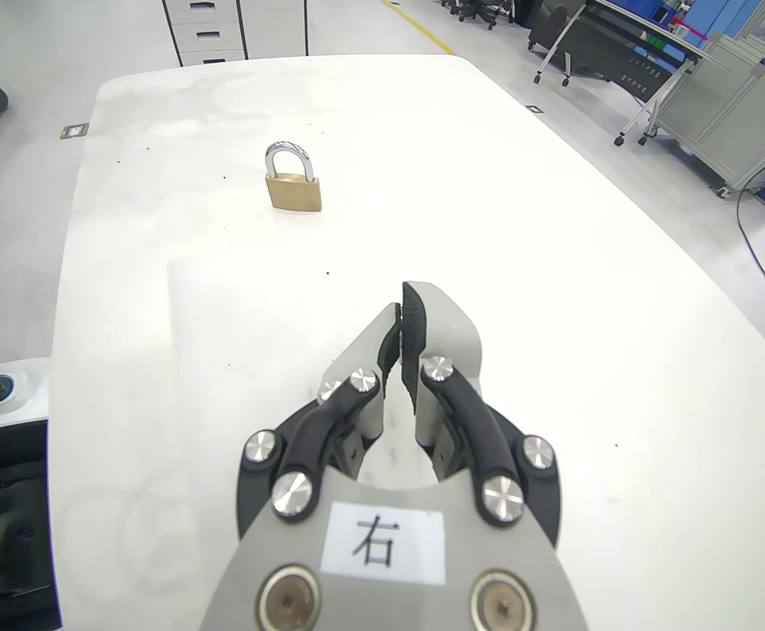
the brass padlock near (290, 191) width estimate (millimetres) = 42
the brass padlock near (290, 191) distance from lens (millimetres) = 254
